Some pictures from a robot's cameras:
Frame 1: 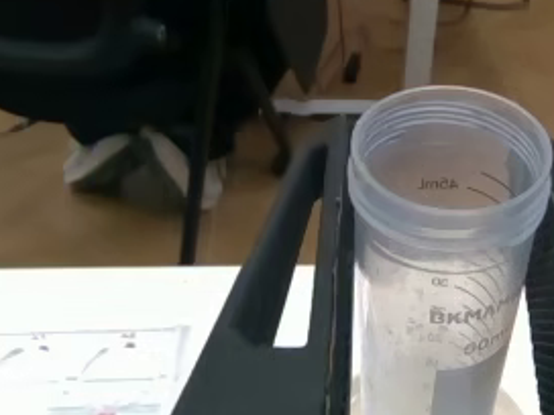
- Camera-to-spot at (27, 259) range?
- 4.7 ft
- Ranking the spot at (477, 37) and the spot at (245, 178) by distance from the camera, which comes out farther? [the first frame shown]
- The spot at (477, 37)
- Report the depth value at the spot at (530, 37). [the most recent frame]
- 6.7 ft
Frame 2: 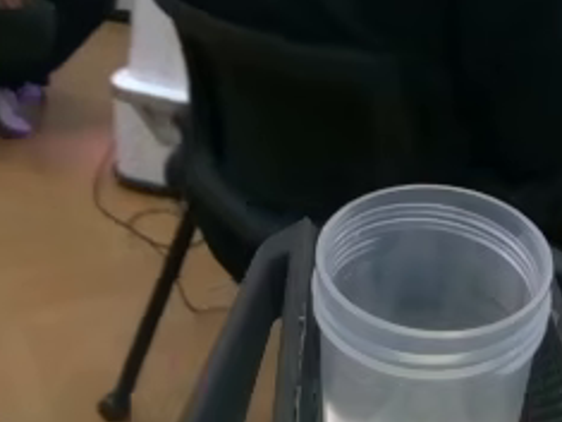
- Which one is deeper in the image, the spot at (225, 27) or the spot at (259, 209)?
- The spot at (259, 209)
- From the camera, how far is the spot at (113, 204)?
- 6.9 ft
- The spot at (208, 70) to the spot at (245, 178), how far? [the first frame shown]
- 1.8 ft
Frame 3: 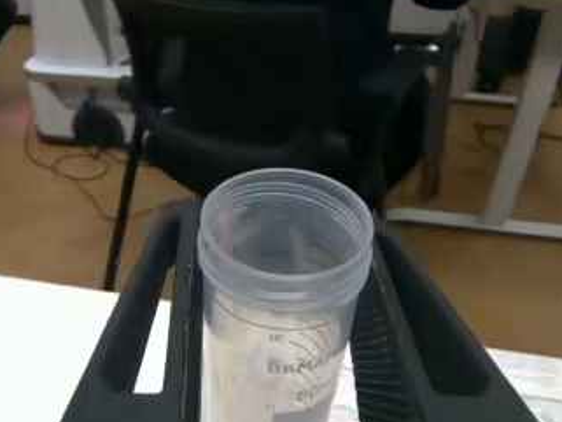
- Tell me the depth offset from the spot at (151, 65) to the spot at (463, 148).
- 3.7 ft
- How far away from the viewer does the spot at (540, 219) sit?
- 6.0 ft
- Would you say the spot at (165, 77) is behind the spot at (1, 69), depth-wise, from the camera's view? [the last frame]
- No
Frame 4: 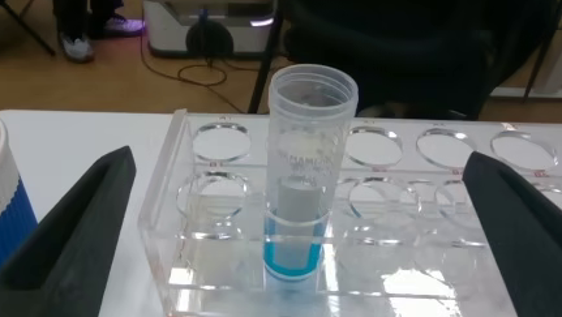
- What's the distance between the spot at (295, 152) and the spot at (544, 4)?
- 3.0 ft
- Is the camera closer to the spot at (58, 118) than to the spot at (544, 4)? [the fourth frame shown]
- Yes
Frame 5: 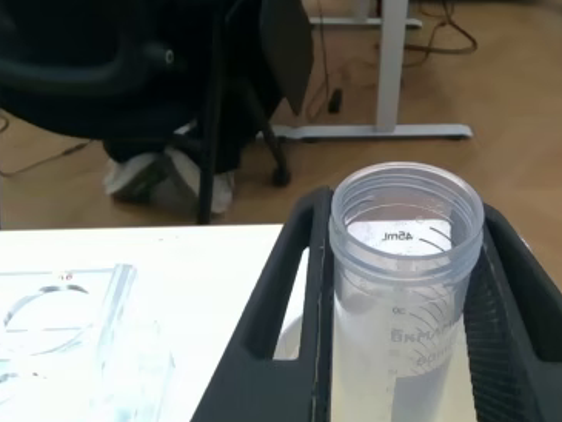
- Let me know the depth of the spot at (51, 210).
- 4.9 ft
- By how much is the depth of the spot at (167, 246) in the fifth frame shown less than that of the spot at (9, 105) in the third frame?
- 6.7 ft
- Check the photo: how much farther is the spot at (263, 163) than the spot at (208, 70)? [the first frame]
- 1.9 ft
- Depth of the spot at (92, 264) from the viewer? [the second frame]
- 6.1 ft
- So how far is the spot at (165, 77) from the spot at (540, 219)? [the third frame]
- 4.2 ft
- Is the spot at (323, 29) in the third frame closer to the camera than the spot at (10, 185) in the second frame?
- Yes
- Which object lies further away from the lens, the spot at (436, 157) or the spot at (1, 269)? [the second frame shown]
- The spot at (1, 269)
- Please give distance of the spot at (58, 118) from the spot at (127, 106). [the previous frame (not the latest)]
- 4.4 ft
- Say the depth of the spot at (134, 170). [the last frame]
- 4.6 ft
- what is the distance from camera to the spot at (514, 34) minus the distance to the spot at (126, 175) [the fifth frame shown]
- 2.7 ft
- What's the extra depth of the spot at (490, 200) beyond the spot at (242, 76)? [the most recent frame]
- 0.8 ft
